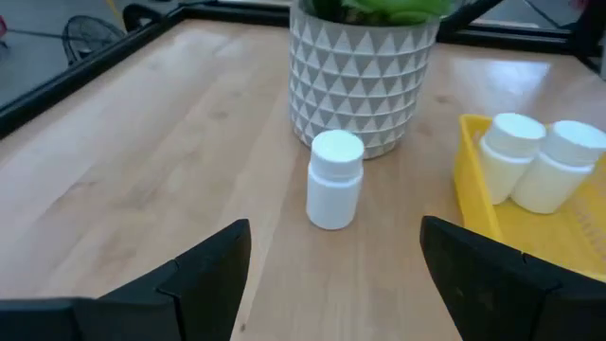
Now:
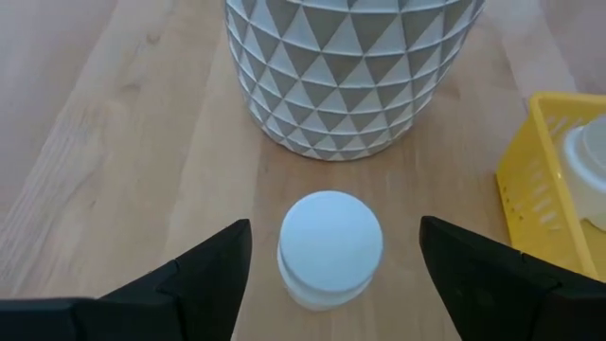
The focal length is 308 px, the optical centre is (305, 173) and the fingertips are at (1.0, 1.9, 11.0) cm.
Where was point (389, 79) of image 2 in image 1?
[374, 93]
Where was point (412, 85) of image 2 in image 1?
[388, 100]
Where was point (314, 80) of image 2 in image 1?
[335, 93]
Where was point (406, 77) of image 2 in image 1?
[384, 93]
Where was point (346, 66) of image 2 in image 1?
[351, 84]
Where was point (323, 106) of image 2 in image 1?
[339, 110]
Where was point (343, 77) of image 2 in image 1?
[350, 90]
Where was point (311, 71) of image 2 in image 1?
[334, 87]
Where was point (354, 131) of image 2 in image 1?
[357, 130]
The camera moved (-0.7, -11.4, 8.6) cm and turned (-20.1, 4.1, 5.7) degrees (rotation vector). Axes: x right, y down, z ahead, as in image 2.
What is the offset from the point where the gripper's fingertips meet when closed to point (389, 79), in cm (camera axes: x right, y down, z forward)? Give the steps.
Match in image 1: (374, 93)
Lens distortion: small
With the camera's turn undone = (374, 93) rotated by (20.1, -4.1, -5.7) degrees = (346, -45)
Shift in y = -45 − 79 = -124 px
Pixels from centre = -45 − 173 = -218 px
Depth = (focal length × move down − pixels from centre × move ahead) / shift = (308 × (-11.4) − (-218) × 8.6) / (-124) = (-3511.2 − (-1874.8)) / (-124) = -1636.4 / (-124) = 13.2 cm
Right of the camera = (x − centre x) × depth / focal length = (389 − 305) × 13.2 / 308 = 3.6 cm
Down from the camera = (y − centre y) × depth / focal length = (79 − 173) × 13.2 / 308 = -4.0 cm
Offset = (right, down, depth) − fingertips = (3.6, -4.0, 13.2) − (1.0, 1.9, 11.0) = (2.6, -5.9, 2.2) cm
Is that point where the fingertips would close? no
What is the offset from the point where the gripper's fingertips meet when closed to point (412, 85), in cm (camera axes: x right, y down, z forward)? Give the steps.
Match in image 1: (388, 100)
Lens distortion: small
With the camera's turn undone = (388, 100) rotated by (20.1, -4.1, -5.7) degrees = (362, -36)
Shift in y = -36 − 85 = -121 px
Pixels from centre = -36 − 173 = -209 px
Depth = (focal length × move down − pixels from centre × move ahead) / shift = (308 × (-11.4) − (-209) × 8.6) / (-121) = (-3511.2 − (-1797.4)) / (-121) = -1713.8 / (-121) = 14.2 cm
Right of the camera = (x − centre x) × depth / focal length = (412 − 305) × 14.2 / 308 = 4.9 cm
Down from the camera = (y − centre y) × depth / focal length = (85 − 173) × 14.2 / 308 = -4.1 cm
Offset = (right, down, depth) − fingertips = (4.9, -4.1, 14.2) − (1.0, 1.9, 11.0) = (3.9, -6.0, 3.2) cm
Is that point where the fingertips would close? no
